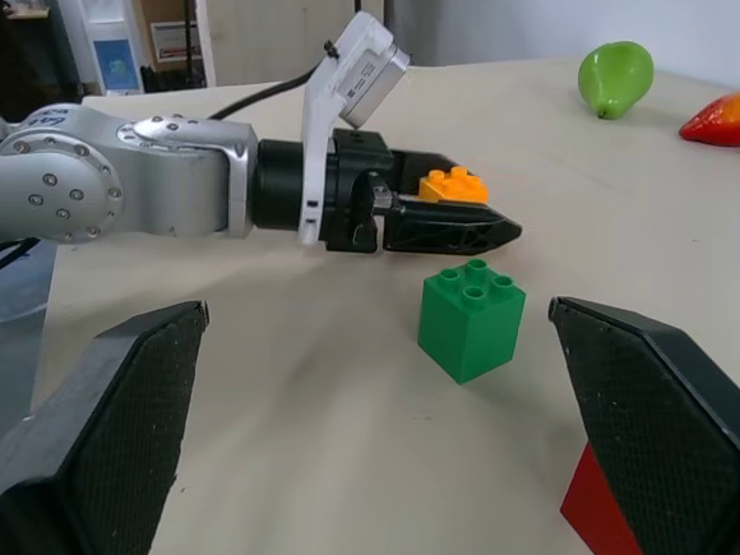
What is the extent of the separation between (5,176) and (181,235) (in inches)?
3.05

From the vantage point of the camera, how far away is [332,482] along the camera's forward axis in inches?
7.19

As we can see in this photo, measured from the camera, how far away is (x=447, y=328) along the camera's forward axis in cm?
22.0

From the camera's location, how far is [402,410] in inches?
8.36

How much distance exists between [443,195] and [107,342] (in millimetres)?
241

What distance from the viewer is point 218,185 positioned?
0.808ft

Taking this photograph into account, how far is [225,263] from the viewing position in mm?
305

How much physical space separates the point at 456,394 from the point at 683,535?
0.154 meters

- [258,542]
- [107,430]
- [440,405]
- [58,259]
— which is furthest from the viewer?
[58,259]

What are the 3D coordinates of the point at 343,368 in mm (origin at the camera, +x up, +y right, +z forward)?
(-42, -13, 232)

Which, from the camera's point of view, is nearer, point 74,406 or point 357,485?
point 74,406

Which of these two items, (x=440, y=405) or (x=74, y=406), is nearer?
(x=74, y=406)

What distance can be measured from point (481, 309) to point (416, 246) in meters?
0.073

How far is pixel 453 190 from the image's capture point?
11.56 inches

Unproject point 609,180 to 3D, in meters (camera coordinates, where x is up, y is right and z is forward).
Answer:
(0.080, 0.197, 0.416)

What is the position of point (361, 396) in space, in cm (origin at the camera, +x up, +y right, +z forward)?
(-5.1, -0.4, 21.8)

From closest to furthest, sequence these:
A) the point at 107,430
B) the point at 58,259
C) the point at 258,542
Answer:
1. the point at 107,430
2. the point at 258,542
3. the point at 58,259

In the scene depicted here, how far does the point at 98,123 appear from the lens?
0.235m

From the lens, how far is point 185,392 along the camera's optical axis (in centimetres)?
8.9

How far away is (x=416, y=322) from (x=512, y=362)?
0.052 metres

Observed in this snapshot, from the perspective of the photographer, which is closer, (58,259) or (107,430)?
(107,430)

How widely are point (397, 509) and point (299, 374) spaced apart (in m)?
0.078

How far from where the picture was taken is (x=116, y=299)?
0.895 ft
